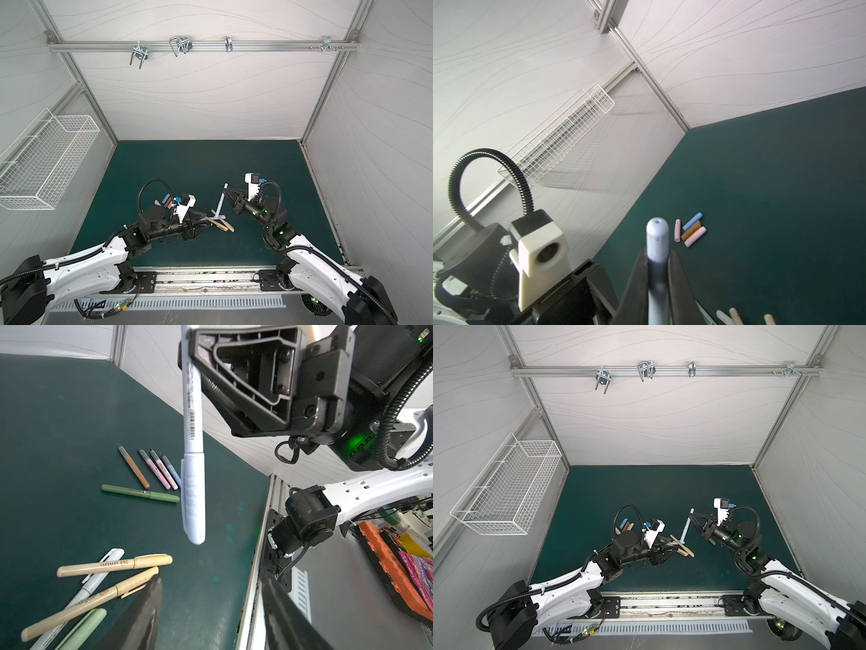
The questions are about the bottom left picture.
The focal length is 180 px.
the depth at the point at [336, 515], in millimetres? 328 mm
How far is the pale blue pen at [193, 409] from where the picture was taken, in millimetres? 106 mm
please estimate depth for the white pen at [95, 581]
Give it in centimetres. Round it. 22 cm
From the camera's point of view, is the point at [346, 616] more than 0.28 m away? yep
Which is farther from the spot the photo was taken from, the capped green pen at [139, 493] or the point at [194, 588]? the capped green pen at [139, 493]
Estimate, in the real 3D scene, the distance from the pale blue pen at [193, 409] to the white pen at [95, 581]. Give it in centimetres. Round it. 23 cm
